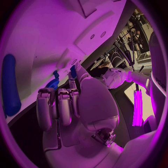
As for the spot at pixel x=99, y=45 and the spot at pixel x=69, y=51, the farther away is the spot at pixel x=99, y=45.
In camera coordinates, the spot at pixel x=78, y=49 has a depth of 4.6 inches.
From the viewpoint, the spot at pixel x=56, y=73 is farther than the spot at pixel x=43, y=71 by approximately 1.6 inches.
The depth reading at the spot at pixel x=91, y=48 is 5.9 inches.
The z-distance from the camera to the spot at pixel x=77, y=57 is 5.5 inches.
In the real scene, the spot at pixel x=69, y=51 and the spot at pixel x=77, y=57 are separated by 2.1 inches, point to point.
